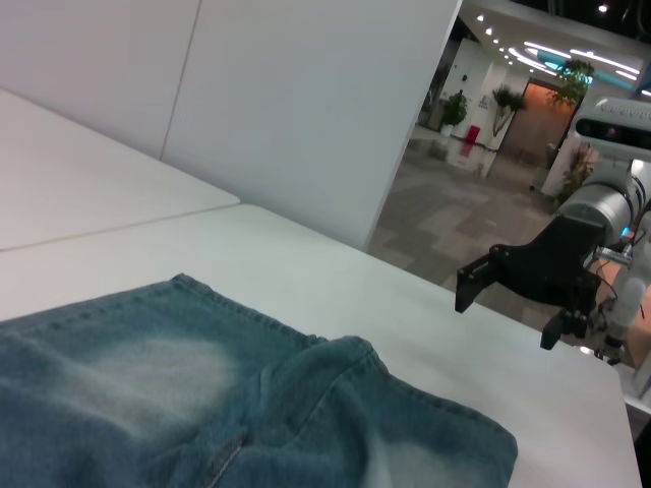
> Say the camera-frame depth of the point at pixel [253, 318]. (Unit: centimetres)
58.0
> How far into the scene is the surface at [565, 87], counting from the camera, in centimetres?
538.9
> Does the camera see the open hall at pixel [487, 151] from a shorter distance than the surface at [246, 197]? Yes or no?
no
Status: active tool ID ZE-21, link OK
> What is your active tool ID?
My active tool ID is ZE-21.
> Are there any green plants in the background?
Yes, there are green plants in the hall in the background.
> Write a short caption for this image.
Blue denim on a white table with a robot arm nearby.
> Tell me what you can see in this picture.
A faded blue denim garment lies on a white table beside a pale partition, with a robot arm and black gripper at the right and an indoor hall with plants behind.
